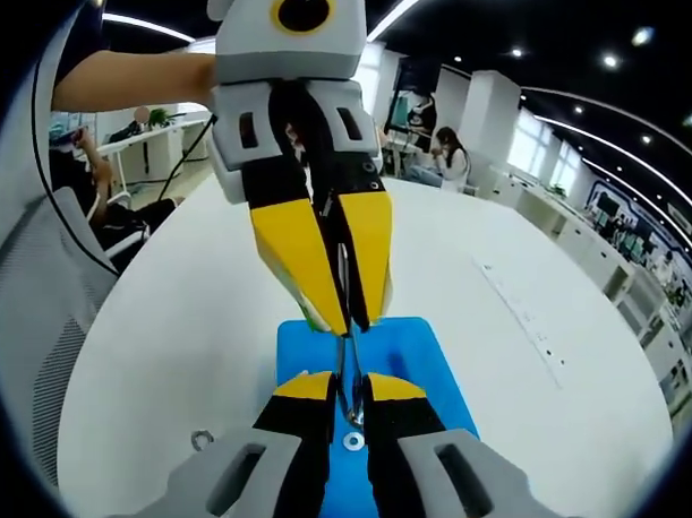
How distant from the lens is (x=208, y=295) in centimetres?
23.6

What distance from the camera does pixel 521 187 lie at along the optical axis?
227.9 centimetres

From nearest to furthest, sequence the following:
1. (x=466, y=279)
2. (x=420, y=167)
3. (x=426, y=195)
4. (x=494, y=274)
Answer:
(x=466, y=279)
(x=494, y=274)
(x=426, y=195)
(x=420, y=167)

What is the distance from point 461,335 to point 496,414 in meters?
0.107

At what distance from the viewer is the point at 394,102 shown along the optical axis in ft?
5.163

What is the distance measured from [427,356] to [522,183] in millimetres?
3343

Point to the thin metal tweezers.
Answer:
[347,363]

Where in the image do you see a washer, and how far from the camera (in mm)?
(352, 441), 139 mm

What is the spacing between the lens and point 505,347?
0.778 ft

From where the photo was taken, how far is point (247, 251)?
0.314m

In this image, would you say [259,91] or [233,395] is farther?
[233,395]

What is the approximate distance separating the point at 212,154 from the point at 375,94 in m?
4.526

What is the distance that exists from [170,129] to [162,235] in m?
3.182

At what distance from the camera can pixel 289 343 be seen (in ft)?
0.530

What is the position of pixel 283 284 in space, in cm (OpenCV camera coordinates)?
(-2.2, 0.9, 8.1)

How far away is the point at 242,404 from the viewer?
15.1 cm

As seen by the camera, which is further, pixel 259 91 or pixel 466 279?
pixel 466 279

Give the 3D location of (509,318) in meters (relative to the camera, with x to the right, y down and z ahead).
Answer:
(0.238, 0.085, 0.284)

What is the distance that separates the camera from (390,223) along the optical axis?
0.086 meters
